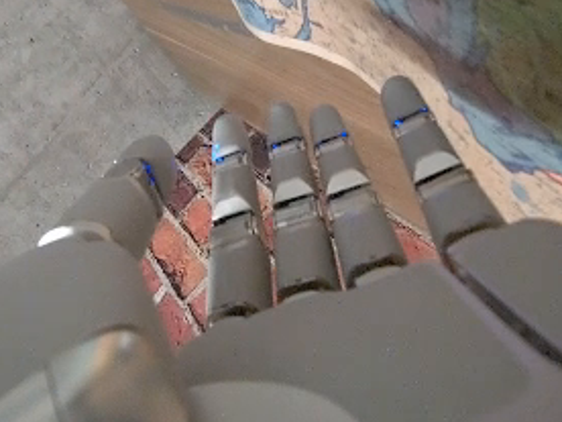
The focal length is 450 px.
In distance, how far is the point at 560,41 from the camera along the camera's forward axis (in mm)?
192

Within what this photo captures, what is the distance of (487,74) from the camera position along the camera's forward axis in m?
0.241

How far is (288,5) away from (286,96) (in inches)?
7.00

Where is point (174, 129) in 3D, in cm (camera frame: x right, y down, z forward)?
(-23.1, -16.0, 93.7)

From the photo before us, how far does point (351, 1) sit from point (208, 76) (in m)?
0.478

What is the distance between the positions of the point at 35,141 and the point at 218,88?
35.1 centimetres

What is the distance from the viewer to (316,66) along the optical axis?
1.264 ft

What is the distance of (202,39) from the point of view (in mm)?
579

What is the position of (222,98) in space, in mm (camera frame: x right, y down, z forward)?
(-103, -178, 764)

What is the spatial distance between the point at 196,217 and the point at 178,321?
0.164 meters

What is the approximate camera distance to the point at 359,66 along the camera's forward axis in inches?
13.00

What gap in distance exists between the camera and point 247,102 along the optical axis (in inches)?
25.95

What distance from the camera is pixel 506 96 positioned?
0.800 feet

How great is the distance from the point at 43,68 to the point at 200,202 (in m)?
0.346

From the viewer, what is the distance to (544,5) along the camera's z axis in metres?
0.183

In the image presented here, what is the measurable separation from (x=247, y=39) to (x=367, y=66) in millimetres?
175

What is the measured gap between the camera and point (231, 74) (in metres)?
0.609

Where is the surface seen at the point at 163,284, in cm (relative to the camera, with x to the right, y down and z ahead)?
(-18.7, 10.5, 70.0)
